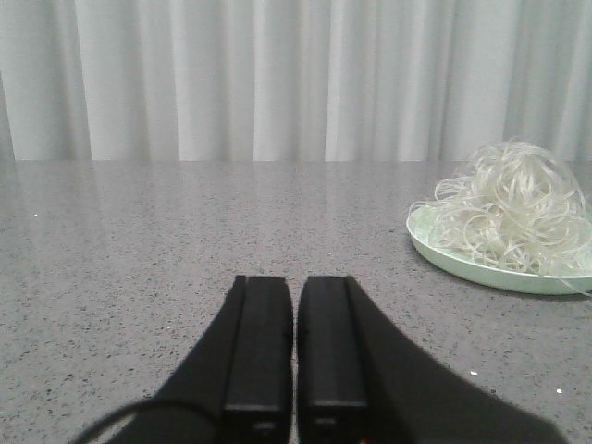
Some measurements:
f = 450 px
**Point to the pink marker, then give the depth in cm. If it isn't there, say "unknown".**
unknown

